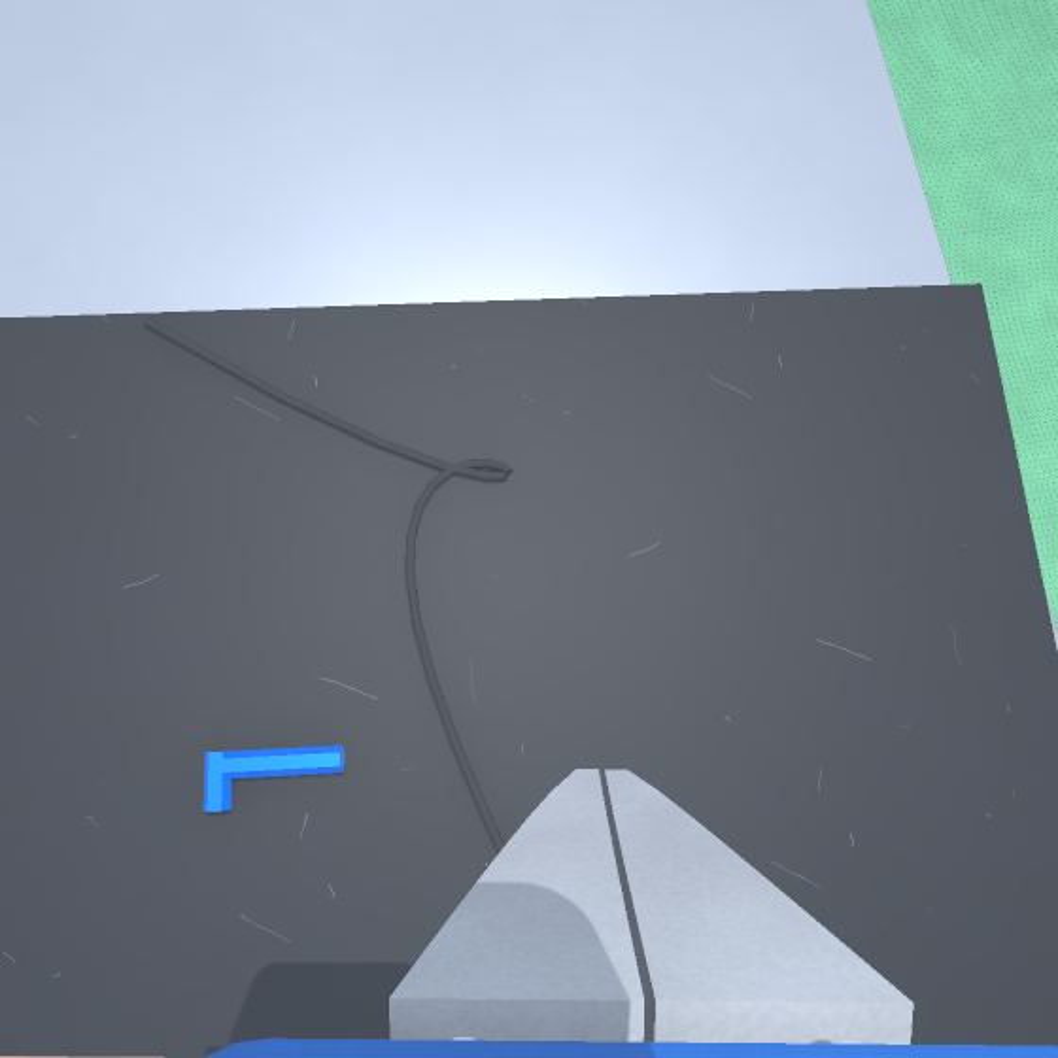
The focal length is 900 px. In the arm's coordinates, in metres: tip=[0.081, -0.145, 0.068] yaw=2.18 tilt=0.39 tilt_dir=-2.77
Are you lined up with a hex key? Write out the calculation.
Hex key: at (263, 766)
Where the gripper would land: (534, 764)
Offset right in the picture ≈ -0.081 m
Offset up in the picture ≈ -0.001 m
Picture right, in the arm's axes = (cos(yaw), sin(yaw)) = (cos(2.18), sin(2.18)) = (-0.572, 0.820)
Picture up, in the arm's axes = (-sin(yaw), cos(yaw)) = (-0.820, -0.572)
Move = offset right × picture right + offset up × picture up = -0.081 × (-0.572, 0.820) + (-0.001) × (-0.820, -0.572) = (0.047, -0.066) m
New position = tip + move = (0.081, -0.145) + (0.047, -0.066) = (0.128, -0.211) m
Distance to move = √(0.047² + (-0.066)²) = 0.081 m
Lined up (within 0.02 m)? 0.081 ≥ 0.02, so no
